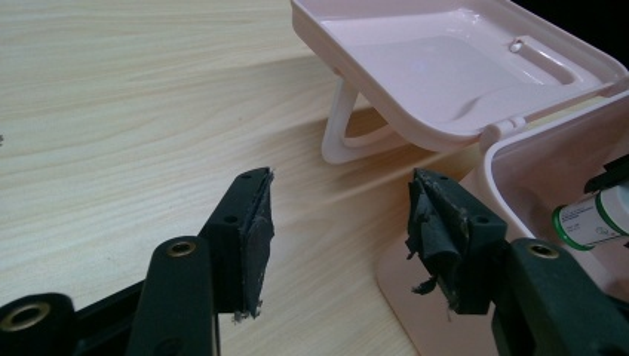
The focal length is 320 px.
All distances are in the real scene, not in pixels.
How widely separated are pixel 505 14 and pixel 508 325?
313mm

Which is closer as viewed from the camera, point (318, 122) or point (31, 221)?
point (31, 221)

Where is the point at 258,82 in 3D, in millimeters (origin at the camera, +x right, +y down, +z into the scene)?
(-53, -92, 308)

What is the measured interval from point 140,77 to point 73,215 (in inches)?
5.21

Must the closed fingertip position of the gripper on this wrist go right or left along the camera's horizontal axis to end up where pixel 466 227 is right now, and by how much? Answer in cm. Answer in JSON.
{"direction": "right", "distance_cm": 2.6}

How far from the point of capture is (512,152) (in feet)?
0.541

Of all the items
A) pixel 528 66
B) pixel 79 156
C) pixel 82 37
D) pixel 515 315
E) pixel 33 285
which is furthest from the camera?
pixel 82 37

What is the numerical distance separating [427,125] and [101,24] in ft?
1.040

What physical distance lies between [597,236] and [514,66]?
0.477 feet

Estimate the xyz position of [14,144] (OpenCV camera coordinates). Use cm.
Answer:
(-20.4, -2.3, 21.7)

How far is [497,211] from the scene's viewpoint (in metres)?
0.103

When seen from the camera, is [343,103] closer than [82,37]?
Yes

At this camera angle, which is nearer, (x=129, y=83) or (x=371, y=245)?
(x=371, y=245)

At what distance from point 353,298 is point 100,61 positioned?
0.284m

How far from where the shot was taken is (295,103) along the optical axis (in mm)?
305

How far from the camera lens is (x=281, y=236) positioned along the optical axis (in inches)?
8.99

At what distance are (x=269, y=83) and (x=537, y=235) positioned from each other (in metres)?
0.282

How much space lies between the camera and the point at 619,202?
0.714 feet

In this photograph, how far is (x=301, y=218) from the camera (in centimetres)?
24.0

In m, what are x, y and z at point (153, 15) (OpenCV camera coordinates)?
(-0.163, -0.165, 0.324)

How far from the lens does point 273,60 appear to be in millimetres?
330

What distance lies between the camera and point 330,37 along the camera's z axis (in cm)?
18.2

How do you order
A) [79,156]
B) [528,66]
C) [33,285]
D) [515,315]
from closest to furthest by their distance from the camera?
[515,315] < [33,285] < [79,156] < [528,66]

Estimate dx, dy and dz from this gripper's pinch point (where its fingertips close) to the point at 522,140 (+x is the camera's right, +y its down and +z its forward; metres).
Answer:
(0.089, -0.025, 0.037)

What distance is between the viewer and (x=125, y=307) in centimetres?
6.5

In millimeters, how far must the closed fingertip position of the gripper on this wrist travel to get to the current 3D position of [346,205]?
144

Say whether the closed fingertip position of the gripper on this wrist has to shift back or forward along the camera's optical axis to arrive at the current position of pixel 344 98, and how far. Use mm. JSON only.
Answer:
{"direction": "forward", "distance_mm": 87}
